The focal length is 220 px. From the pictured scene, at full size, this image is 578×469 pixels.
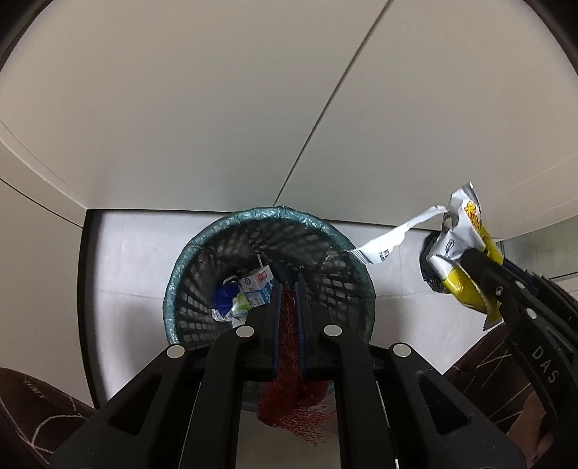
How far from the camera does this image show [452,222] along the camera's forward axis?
112mm

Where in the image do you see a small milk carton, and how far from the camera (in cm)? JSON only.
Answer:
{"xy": [257, 287], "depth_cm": 42.9}

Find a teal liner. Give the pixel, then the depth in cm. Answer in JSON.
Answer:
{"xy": [188, 259], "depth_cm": 25.2}

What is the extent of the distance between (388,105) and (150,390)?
0.231 meters

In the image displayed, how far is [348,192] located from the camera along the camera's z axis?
1.106 ft

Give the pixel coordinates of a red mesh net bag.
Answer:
[289, 411]

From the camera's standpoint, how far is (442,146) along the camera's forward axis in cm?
19.2

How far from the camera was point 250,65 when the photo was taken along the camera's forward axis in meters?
0.121

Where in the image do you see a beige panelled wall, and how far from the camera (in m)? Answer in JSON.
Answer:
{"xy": [253, 108], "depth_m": 0.168}

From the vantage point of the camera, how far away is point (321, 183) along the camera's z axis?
12.12 inches

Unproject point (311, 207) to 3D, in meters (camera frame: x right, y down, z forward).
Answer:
(0.046, -0.055, 0.407)

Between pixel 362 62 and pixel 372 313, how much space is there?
0.976 ft

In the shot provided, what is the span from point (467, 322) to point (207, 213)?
3.562 ft

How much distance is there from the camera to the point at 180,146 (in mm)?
210

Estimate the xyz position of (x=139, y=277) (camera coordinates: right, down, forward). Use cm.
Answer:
(-35.7, 9.7, 45.0)

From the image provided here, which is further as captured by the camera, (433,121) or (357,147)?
(357,147)

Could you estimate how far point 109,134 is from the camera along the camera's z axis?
163 millimetres

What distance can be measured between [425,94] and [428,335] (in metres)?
0.765

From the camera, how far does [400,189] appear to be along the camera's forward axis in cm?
31.6

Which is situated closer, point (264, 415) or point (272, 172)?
point (264, 415)

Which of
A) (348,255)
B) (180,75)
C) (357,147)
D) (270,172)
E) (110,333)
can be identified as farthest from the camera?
(110,333)
